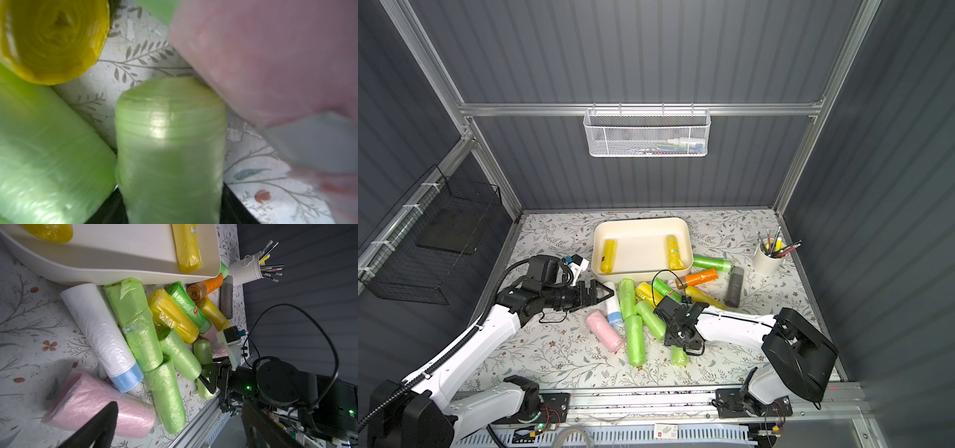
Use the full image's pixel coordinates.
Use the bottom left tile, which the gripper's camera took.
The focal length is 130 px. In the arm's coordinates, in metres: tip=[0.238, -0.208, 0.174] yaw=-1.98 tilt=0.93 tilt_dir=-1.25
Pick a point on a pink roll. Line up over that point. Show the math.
Pink roll: at (93, 402)
Spot straight below the gripper: (120, 379)
Gap right in the image ≈ -0.032 m
Gap up in the image ≈ -0.020 m
Image right, in the arm's axes = (cos(yaw), sin(yaw)) = (cos(-1.98), sin(-1.98)) = (-0.398, -0.917)
Image up, in the arm's axes = (-sin(yaw), cos(yaw)) = (0.917, -0.398)
Move = gap right × image right + gap up × image up = -0.032 × (-0.398, -0.917) + (-0.020) × (0.917, -0.398) = (-0.006, 0.037) m
Goal = tip + move = (0.238, -0.208) + (-0.006, 0.037) = (0.232, -0.171) m
Distance to move = √((-0.006)² + 0.037²) = 0.037 m
Lined up already (within 0.02 m)? 0.037 ≥ 0.02, so no
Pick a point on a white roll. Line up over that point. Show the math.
White roll: at (100, 333)
Spot straight below the gripper: (120, 379)
Gap right in the image ≈ -0.028 m
Gap up in the image ≈ 0.061 m
Image right, in the arm's axes = (cos(yaw), sin(yaw)) = (cos(-1.98), sin(-1.98)) = (-0.398, -0.917)
Image up, in the arm's axes = (-sin(yaw), cos(yaw)) = (0.917, -0.398)
Move = gap right × image right + gap up × image up = -0.028 × (-0.398, -0.917) + 0.061 × (0.917, -0.398) = (0.067, 0.001) m
Goal = tip + move = (0.238, -0.208) + (0.067, 0.001) = (0.305, -0.207) m
Distance to move = √(0.067² + 0.001²) = 0.067 m
Lined up already (within 0.02 m)? 0.067 ≥ 0.02, so no
